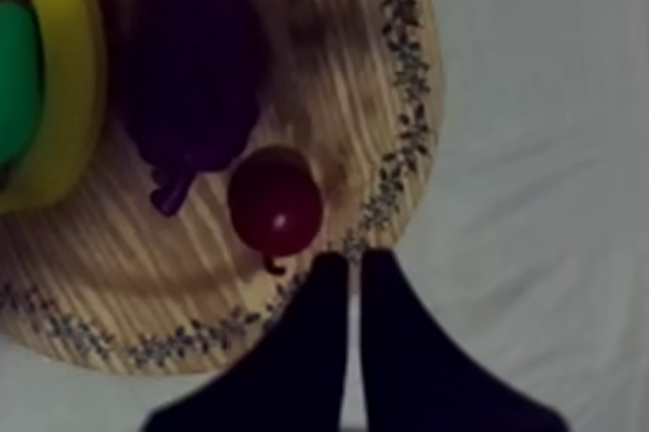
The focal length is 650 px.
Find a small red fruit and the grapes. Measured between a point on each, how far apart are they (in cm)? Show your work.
Small red fruit: at (276, 204), depth ≈ 30.9 cm
Grapes: at (197, 64), depth ≈ 28.1 cm
Offset in the image plane ≈ 7.2 cm
Depth offset = 30.9 − 28.1 = 2.8 cm
Straight-line distance = √(offset in the image plane² + depth offset²) = √(7.2² + 2.8²) = 7.7 cm
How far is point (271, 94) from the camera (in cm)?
33.7
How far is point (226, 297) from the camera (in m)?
0.33
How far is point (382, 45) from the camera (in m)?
0.35
